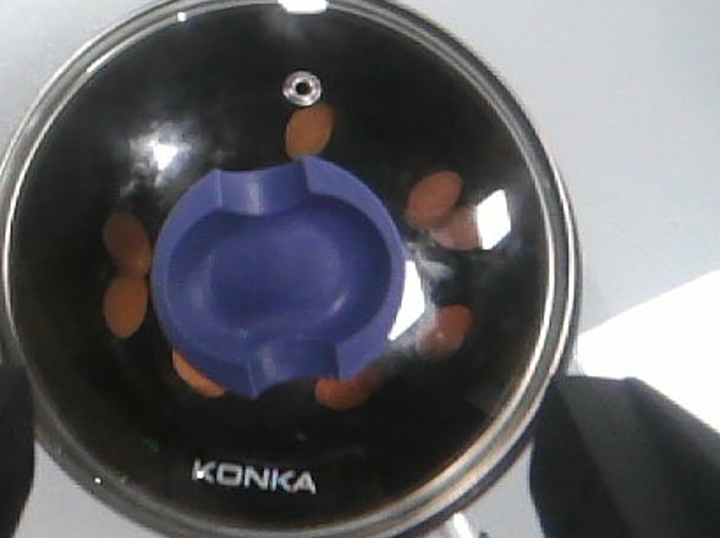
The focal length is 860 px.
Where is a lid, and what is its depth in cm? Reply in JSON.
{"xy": [280, 255], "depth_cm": 20.7}
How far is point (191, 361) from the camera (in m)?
0.204
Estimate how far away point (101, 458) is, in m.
0.258
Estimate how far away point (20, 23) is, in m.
0.351
